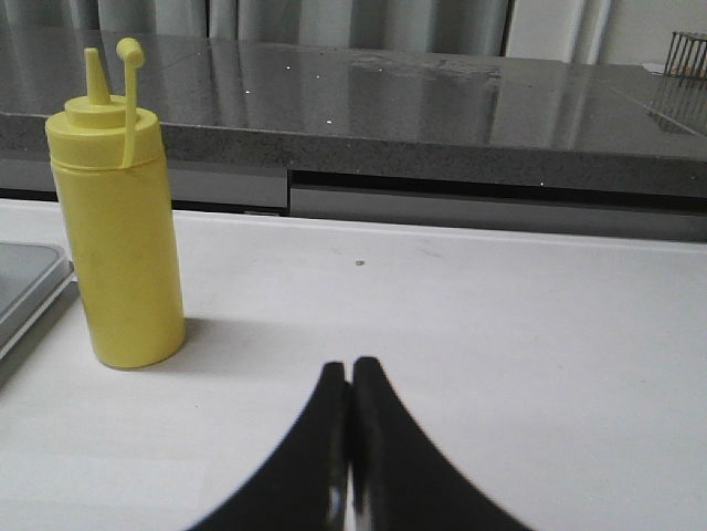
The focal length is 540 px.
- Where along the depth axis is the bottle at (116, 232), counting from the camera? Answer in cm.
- ~31.8 centimeters
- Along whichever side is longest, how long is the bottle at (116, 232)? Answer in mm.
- ~199 millimeters
